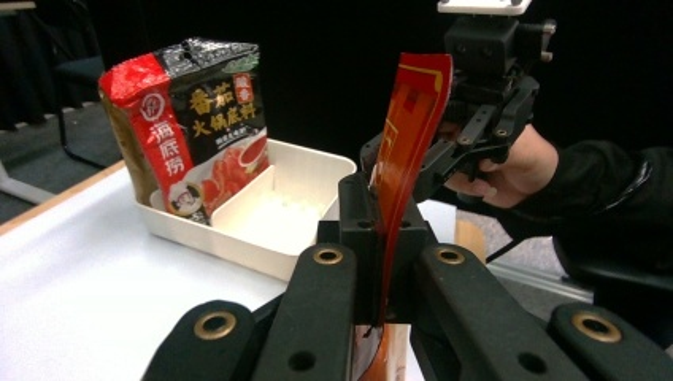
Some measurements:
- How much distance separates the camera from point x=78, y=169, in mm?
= 1647
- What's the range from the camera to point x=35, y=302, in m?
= 0.324
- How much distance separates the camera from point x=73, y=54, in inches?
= 76.2
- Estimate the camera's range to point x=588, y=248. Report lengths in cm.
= 36.6
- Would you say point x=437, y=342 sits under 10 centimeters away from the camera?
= yes
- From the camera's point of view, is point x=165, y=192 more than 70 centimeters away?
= no
